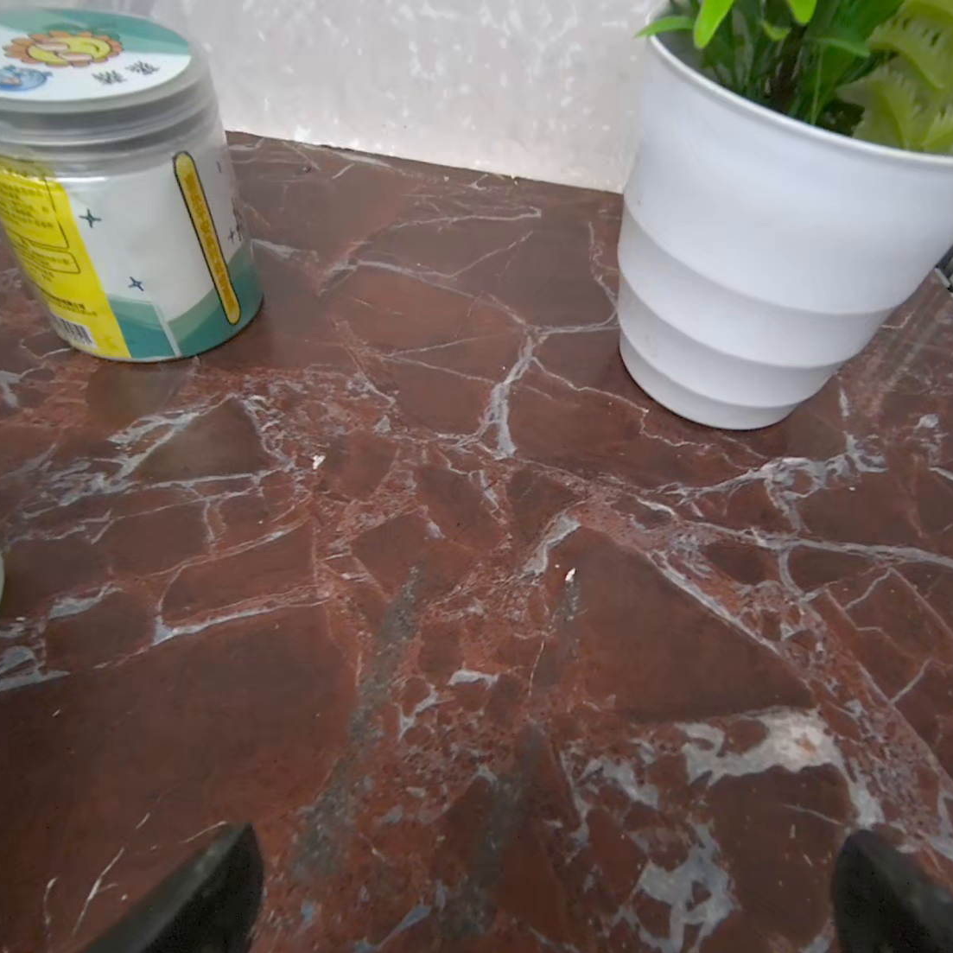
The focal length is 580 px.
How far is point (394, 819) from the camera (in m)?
0.153
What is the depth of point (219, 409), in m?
0.225
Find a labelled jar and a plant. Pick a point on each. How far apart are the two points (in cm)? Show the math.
Labelled jar: pixel (91, 179), depth ≈ 18.3 cm
Plant: pixel (764, 270), depth ≈ 19.0 cm
Gap across the image ≈ 21.6 cm
Depth gap = 19.0 - 18.3 = 0.7 cm
Distance = √(gap across the image² + depth gap²) = √(21.6² + 0.7²) = 21.6 cm
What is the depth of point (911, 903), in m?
0.075
